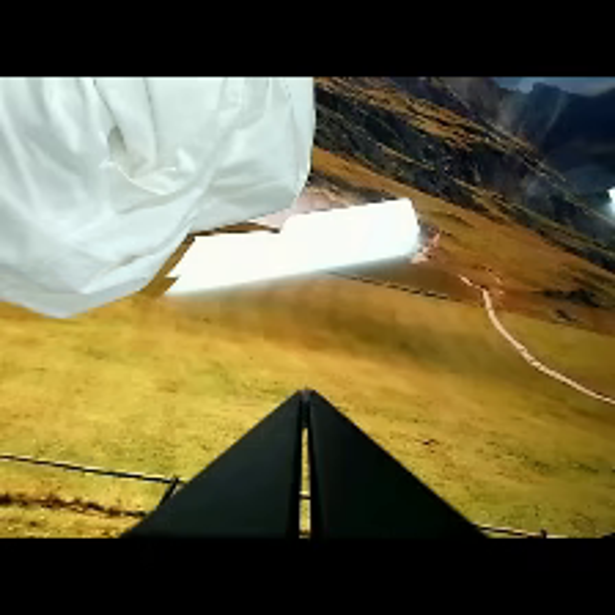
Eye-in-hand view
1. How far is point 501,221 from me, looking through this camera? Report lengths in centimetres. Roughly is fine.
63 cm
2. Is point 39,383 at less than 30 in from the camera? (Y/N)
Y
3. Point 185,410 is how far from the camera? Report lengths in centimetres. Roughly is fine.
51 cm
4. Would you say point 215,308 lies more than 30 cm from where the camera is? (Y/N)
Y
